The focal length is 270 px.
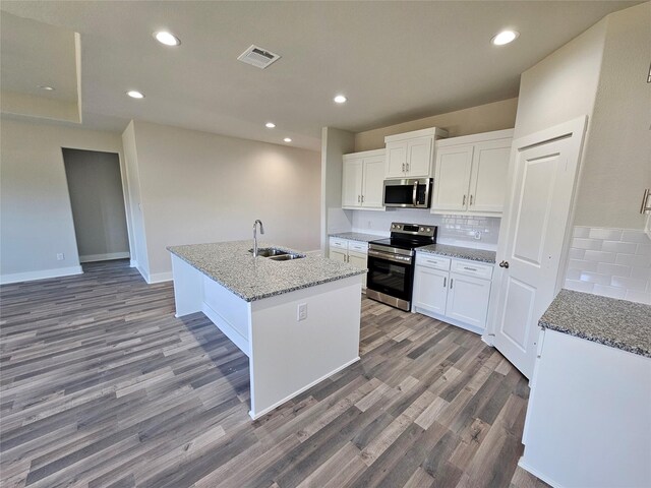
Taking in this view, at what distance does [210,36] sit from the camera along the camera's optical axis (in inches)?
74.4

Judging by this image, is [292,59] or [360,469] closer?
[360,469]

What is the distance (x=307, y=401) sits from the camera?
202 centimetres

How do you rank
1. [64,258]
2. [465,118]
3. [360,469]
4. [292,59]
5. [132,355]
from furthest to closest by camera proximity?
[64,258]
[465,118]
[132,355]
[292,59]
[360,469]

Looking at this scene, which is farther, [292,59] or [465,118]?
[465,118]

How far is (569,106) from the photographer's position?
191 centimetres

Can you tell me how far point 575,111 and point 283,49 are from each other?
84.7 inches

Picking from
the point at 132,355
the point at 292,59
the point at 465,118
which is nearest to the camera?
the point at 292,59

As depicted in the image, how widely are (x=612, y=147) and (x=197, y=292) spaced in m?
4.10

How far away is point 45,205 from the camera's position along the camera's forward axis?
15.1 feet

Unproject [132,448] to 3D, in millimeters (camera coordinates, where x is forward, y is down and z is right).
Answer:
(1629, 1258, -1183)

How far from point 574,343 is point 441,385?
114 centimetres

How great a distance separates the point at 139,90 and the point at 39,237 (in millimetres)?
3705

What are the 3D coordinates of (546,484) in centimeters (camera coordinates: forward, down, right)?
(145, 132, 121)

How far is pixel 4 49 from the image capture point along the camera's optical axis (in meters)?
2.60

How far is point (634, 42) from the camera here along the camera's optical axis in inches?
63.0

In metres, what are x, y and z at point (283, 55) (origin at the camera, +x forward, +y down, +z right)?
(2.10, -1.49, -0.33)

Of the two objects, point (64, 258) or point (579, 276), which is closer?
point (579, 276)

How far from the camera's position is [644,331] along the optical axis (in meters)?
1.32

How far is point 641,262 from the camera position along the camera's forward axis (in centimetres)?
165

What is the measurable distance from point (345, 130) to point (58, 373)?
4.55 metres

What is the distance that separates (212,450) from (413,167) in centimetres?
349

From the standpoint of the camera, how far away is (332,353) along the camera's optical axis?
229 cm
